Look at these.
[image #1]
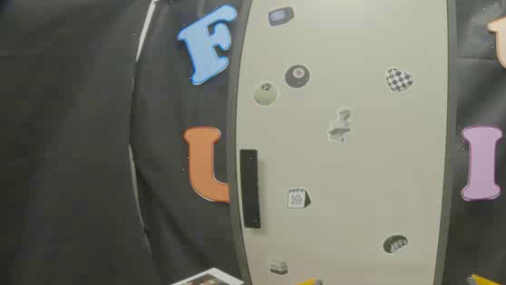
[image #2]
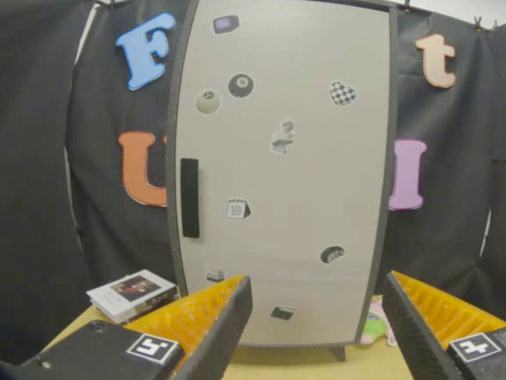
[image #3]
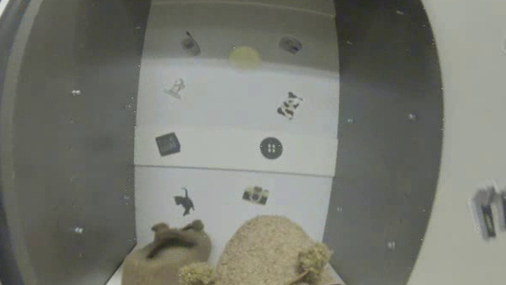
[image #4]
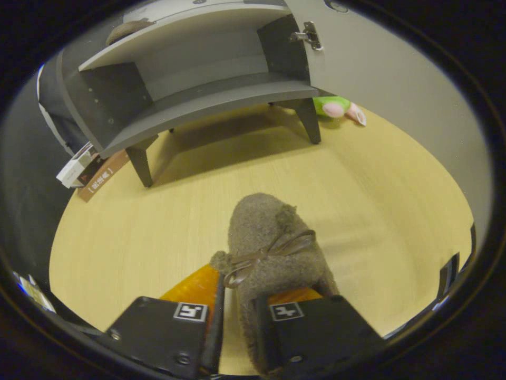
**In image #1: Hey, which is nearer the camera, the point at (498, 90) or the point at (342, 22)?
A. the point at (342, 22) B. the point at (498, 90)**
A.

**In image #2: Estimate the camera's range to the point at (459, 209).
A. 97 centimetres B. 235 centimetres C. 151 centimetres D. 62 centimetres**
A.

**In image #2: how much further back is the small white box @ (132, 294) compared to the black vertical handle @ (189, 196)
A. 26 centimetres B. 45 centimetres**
A.

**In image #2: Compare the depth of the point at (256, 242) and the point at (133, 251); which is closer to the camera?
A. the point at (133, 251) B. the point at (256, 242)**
B.

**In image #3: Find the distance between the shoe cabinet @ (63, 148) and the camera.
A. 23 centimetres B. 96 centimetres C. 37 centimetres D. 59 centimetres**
A.

